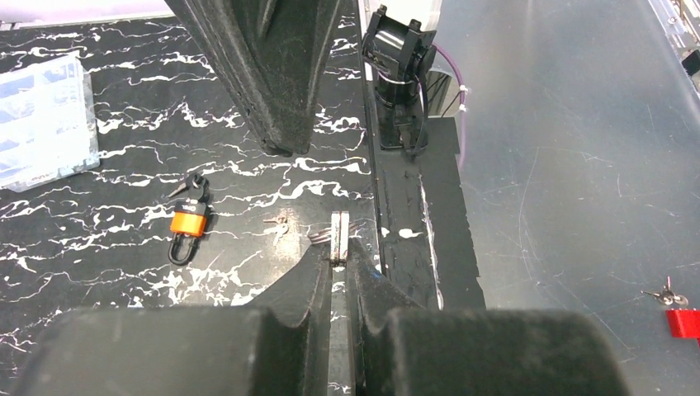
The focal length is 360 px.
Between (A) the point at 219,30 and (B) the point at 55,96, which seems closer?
(A) the point at 219,30

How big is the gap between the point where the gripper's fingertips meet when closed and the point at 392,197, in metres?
0.358

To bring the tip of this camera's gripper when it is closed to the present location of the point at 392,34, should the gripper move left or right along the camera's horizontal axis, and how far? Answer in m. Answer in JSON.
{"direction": "right", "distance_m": 0.061}

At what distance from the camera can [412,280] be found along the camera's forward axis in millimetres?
454

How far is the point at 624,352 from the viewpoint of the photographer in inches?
16.18

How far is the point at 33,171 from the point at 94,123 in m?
0.111

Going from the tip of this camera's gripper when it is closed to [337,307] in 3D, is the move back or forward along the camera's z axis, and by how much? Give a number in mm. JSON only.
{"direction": "forward", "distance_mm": 295}

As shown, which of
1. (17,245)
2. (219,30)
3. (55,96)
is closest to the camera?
(219,30)

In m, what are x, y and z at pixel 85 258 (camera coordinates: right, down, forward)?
(-0.354, 0.078, 0.484)

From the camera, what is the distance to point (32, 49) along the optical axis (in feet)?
2.102

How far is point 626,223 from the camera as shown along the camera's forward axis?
0.469 metres

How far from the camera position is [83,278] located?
1.552 ft

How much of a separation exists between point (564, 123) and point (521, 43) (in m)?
0.166

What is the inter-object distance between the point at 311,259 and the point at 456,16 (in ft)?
2.142

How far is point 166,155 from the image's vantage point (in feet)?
1.775

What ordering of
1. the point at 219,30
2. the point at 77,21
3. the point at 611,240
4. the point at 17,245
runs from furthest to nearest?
the point at 77,21 → the point at 17,245 → the point at 611,240 → the point at 219,30

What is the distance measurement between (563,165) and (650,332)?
0.757ft

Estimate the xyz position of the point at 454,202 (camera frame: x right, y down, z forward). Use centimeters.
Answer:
(15.3, 0.1, 49.1)

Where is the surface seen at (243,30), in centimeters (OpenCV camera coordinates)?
(-2.8, -4.8, 10.0)

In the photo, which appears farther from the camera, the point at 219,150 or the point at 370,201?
the point at 219,150

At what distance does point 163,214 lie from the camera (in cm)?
50.5

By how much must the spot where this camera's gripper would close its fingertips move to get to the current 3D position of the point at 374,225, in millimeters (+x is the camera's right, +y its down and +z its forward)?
(44, 15, 335)

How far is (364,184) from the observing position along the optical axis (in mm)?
509

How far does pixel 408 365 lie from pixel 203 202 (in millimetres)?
520

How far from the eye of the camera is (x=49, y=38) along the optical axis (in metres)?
0.650

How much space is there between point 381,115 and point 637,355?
44.2 centimetres
